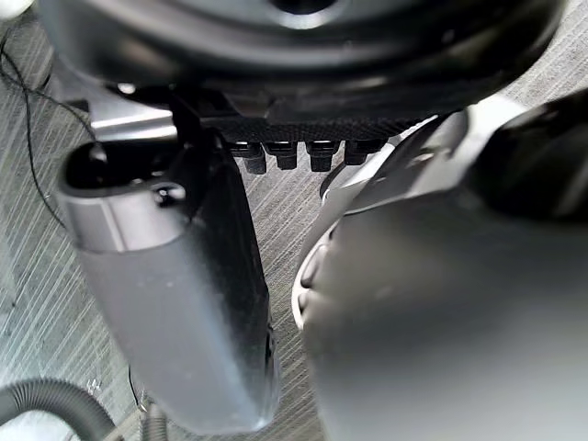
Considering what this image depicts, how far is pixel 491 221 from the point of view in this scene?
125 mm

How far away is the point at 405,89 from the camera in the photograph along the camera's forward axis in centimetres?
4.8

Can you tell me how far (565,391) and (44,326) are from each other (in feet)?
3.863

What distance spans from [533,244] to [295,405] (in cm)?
86.4

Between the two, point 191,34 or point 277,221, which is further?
point 277,221

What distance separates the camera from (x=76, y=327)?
0.833 m

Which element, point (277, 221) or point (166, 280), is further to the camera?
point (277, 221)

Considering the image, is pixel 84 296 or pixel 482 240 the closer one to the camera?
pixel 482 240

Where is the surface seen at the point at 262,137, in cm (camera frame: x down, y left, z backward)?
(-2.6, 1.0, -8.3)

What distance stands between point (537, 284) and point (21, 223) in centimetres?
107.8

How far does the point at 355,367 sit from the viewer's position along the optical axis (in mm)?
107

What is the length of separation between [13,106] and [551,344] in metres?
1.028

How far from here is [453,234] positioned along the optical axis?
0.130 meters

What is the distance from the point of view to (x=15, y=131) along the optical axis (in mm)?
693

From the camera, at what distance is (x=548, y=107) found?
0.160m

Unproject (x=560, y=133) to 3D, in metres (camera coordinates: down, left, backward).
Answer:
(-0.037, -0.107, -0.112)

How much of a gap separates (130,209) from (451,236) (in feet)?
0.427

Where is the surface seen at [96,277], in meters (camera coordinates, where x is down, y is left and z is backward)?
(0.009, 0.033, -0.046)

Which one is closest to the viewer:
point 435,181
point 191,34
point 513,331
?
point 191,34

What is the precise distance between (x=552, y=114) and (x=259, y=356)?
0.181m

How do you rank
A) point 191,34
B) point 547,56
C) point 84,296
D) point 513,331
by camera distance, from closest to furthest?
point 191,34 → point 513,331 → point 547,56 → point 84,296

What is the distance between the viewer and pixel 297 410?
0.801 meters

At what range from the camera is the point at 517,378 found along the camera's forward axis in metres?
0.072
